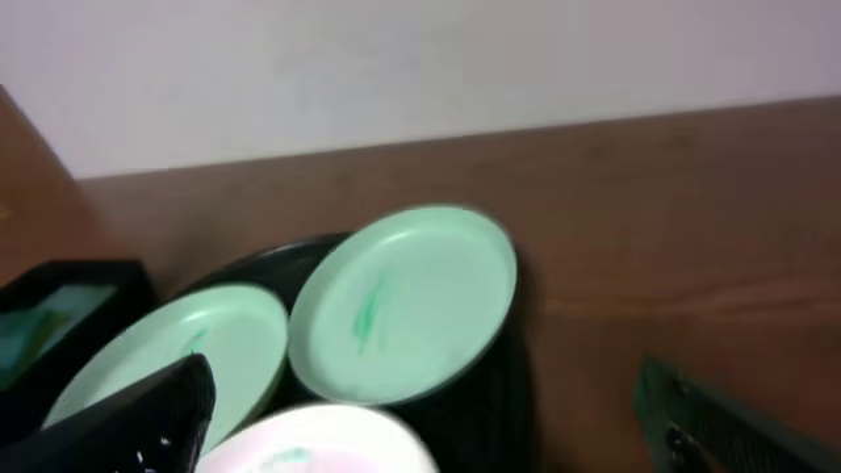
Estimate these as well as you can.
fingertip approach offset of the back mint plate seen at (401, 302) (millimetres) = 206
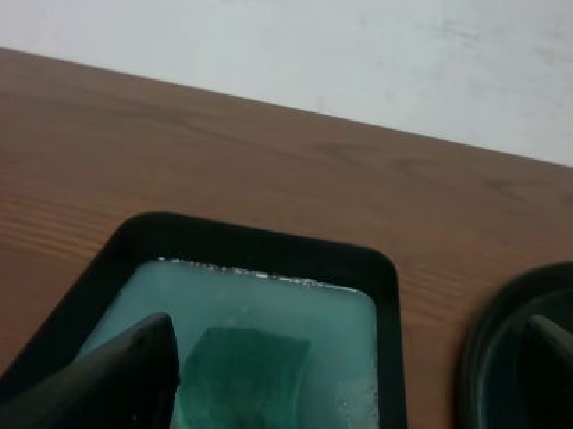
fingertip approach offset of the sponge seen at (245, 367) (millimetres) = 98
